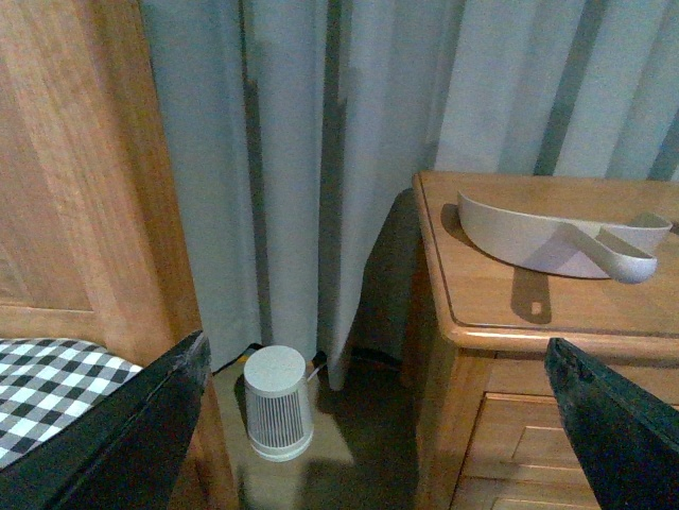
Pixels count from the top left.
quick check: the spot at pixel (363, 165) or the spot at pixel (112, 58) closer to cam?

spot at pixel (112, 58)

Would you say the spot at pixel (556, 133) or the spot at pixel (310, 386) is farther from the camera?

spot at pixel (310, 386)

The spot at pixel (299, 67) further away than the spot at pixel (648, 360)? Yes or no?

yes

Estimate depth: the spot at pixel (432, 470). In cm, please.

51.1

Find the real distance, not the image one, between the spot at pixel (556, 133) and the spot at pixel (363, 165). In cm, please.

31.8

Between the spot at pixel (648, 360) and the spot at pixel (432, 470), how far is it in cm?

26.7

how far apart the spot at pixel (299, 67) and the spot at pixel (310, 386)
In cm, please.

65.1

